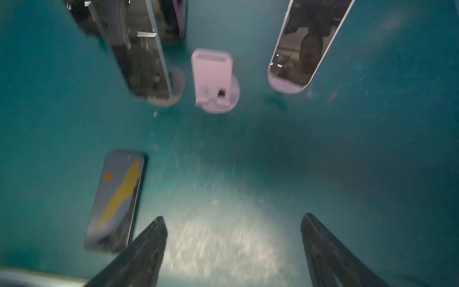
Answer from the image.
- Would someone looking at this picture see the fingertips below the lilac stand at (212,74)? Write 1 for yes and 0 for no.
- 1.
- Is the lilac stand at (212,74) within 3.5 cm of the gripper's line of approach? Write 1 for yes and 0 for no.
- 0
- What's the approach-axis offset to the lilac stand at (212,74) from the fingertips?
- Something like 195 mm.
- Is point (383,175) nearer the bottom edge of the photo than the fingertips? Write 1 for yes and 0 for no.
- 0.
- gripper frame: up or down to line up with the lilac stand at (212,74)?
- Shift up.
